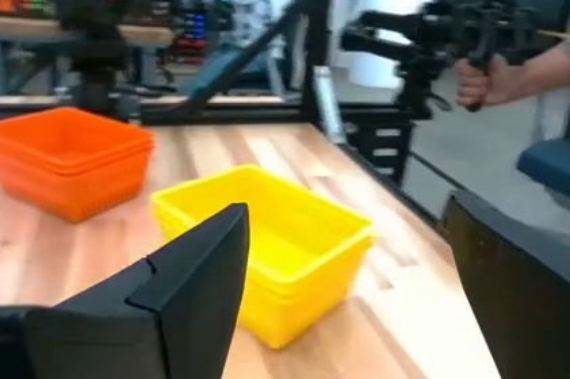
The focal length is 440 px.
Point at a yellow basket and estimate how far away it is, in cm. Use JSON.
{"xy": [310, 242], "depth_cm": 40.0}
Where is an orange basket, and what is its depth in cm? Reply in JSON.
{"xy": [84, 160], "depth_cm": 40.9}
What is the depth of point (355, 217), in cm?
36.5
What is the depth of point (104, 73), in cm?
68.7
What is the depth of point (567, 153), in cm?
188.6
